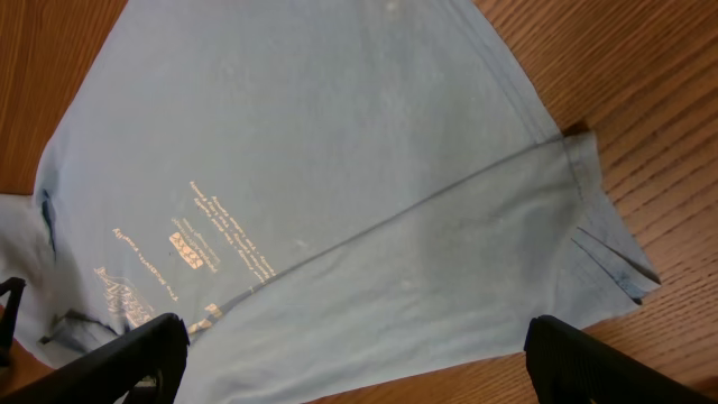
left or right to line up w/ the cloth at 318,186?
Left, I think.
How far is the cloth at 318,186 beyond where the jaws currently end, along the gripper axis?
Around 18.8 cm to go.
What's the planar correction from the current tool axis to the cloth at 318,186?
The gripper should go 3.0 cm left and 3.6 cm down.
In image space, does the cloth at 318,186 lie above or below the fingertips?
The cloth at 318,186 appears above the fingertips in the shot.
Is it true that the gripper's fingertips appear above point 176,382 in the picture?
Yes.
